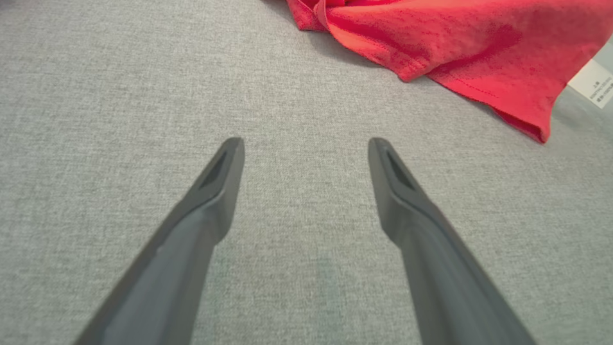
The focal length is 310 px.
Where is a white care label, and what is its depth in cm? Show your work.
Pixel: (594, 83)
Edges: (585, 96), (606, 69)
Apparent size = √((606 − 585)² + (96 − 69)²) = 34 px
Physical size ≈ 2.4 cm
Distance = focal length × physical size ÷ apparent size = 310 × 2.4 ÷ 34 = 21.9 cm
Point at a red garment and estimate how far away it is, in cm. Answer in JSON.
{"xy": [503, 40], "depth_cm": 23.2}
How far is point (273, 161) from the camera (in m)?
0.17
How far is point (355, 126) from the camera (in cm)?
19.7
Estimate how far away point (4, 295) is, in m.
0.11
